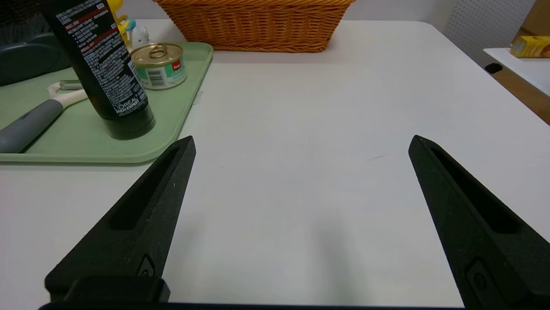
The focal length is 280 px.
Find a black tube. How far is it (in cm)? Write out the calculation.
Location: (105, 64)
Edges: (77, 75), (126, 48)
Apparent span = sqrt((126 - 77)^2 + (75 - 48)^2) = 56 px
Physical span: about 4.5 cm
Distance from the camera = focal length * physical span / apparent span = 280 * 4.5 / 56 = 22.5 cm
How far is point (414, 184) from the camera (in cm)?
23.8
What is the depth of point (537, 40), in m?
0.918
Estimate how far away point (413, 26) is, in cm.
55.5
